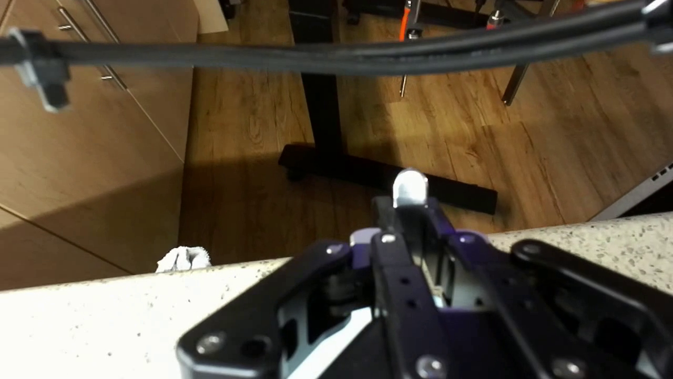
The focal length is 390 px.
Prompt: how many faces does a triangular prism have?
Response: five

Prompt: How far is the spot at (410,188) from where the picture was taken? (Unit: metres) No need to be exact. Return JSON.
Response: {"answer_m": 0.16}

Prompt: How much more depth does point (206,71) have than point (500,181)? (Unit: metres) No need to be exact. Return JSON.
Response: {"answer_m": 0.28}

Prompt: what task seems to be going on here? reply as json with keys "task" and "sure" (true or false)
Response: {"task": "moving a small shiny object held in the gripper over a speckled countertop", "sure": false}

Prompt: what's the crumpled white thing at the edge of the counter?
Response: looks like a cloth

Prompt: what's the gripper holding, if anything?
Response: something small, rounded and shiny silver-white

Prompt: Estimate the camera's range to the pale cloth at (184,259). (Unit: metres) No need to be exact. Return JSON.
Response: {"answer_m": 0.35}

